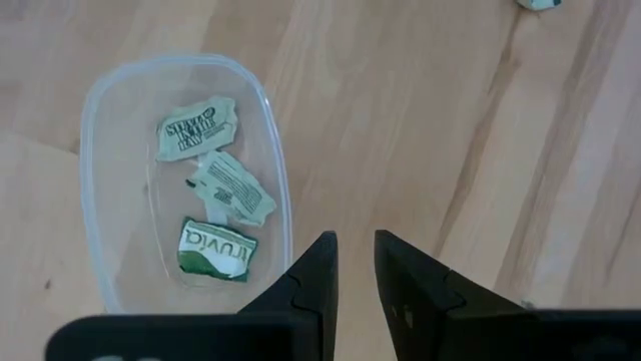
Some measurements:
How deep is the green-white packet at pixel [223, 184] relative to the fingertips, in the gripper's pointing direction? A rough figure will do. Around 9 cm.
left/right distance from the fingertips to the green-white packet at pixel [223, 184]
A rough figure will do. Left by 7 cm.
